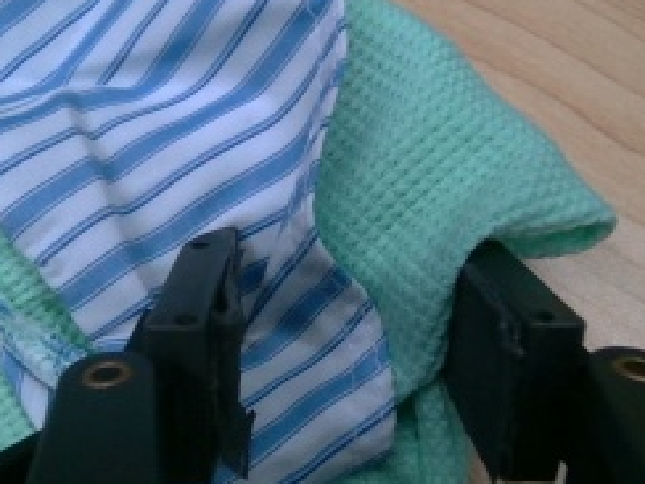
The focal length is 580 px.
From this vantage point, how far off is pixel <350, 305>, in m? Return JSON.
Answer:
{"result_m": 0.090}
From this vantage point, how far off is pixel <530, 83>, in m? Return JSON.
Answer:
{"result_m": 0.134}
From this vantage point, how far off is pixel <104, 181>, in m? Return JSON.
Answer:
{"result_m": 0.091}
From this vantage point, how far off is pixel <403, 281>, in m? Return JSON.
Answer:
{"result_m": 0.088}
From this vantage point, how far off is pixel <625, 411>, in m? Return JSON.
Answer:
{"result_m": 0.061}
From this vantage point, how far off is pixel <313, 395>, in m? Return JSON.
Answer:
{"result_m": 0.086}
